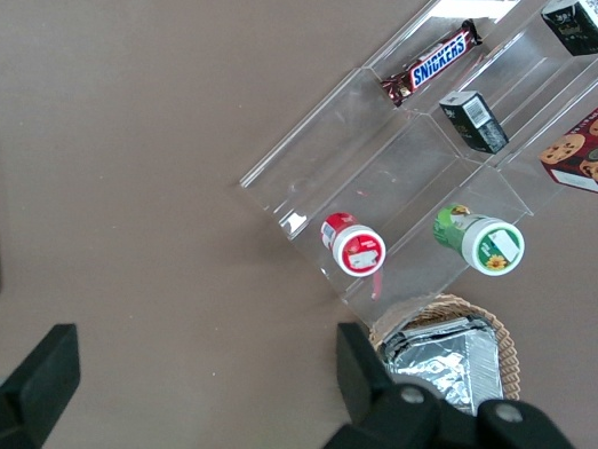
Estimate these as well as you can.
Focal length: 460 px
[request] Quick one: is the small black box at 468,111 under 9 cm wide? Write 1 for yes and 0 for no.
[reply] 1
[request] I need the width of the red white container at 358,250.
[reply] 4.5 cm
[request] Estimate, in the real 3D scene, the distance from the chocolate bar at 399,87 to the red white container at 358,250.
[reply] 22.3 cm
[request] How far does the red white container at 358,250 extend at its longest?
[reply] 7.4 cm
